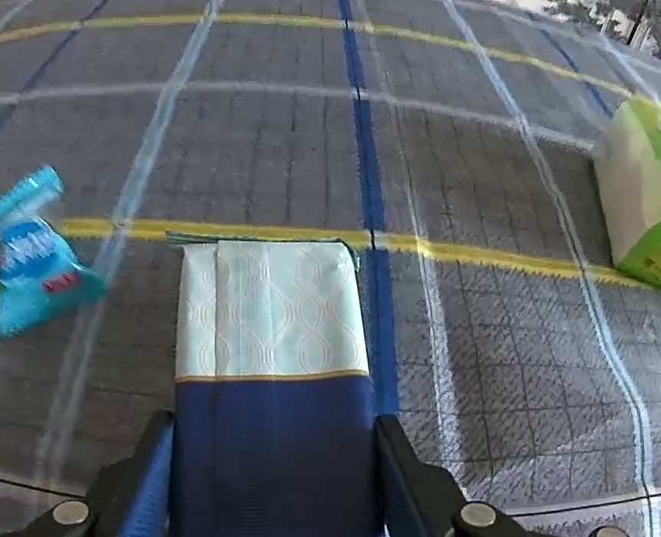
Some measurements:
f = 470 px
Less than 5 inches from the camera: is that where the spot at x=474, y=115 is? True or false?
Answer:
false
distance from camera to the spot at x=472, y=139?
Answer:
9.7 inches
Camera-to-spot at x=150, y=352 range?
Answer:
5.8 inches
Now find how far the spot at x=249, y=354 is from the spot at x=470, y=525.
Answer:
2.7 inches
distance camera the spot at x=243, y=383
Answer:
4.4 inches
